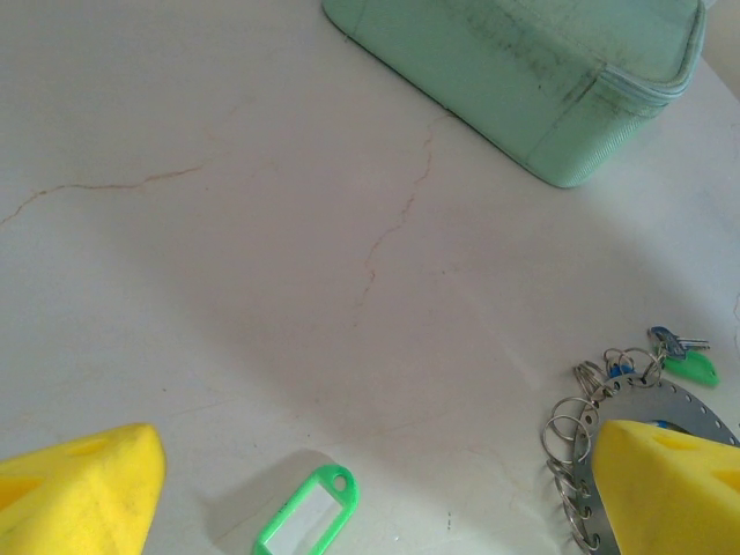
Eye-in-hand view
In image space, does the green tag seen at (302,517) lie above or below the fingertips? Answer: below
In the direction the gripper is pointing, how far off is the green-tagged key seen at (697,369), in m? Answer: 0.164 m
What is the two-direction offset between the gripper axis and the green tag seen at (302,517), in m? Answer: 0.028 m to the left / 0.085 m down
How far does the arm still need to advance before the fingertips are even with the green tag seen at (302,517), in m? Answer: 0.046 m
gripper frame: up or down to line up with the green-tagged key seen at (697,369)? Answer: down
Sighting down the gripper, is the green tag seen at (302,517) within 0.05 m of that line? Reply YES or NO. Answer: NO
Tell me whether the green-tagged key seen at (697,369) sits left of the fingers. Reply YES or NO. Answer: NO
